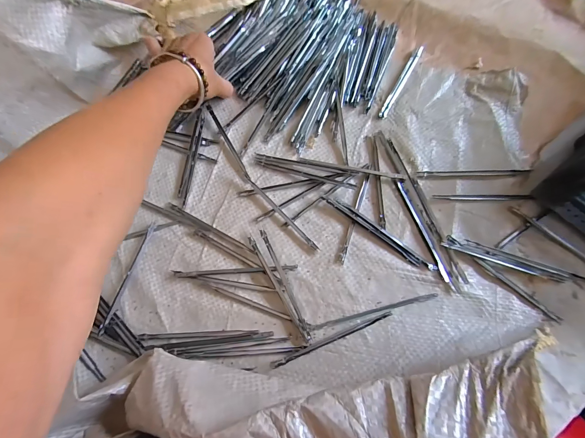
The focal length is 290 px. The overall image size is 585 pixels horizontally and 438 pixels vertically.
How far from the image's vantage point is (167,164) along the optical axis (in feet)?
1.215

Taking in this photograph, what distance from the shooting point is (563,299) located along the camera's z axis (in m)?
0.297

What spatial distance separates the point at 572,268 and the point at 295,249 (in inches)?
11.60

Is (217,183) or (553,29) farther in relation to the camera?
(553,29)

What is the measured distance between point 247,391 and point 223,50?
0.390 meters

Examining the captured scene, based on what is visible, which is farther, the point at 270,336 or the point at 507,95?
the point at 507,95

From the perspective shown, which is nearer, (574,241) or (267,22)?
(574,241)

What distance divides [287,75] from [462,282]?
33.0 cm

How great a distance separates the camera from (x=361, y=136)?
14.74 inches

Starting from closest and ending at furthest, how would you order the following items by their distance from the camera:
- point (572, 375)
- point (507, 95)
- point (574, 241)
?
point (572, 375)
point (574, 241)
point (507, 95)

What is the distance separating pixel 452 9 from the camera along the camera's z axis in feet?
1.377

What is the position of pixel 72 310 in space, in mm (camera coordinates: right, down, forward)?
(-108, 45, 141)

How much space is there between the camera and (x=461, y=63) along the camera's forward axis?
402 mm

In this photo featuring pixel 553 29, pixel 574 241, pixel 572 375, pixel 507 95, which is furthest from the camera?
pixel 553 29

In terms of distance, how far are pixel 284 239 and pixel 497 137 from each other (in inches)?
11.46

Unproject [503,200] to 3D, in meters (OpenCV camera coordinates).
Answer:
(0.242, -0.022, 0.332)

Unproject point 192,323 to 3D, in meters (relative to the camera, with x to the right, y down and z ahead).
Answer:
(-0.105, 0.111, 0.304)

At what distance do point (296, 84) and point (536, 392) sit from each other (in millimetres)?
378

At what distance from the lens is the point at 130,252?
0.335 metres

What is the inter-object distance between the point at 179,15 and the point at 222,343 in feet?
1.341

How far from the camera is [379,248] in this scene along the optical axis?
322 millimetres

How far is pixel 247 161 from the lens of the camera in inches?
14.51

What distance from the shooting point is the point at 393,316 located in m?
0.302
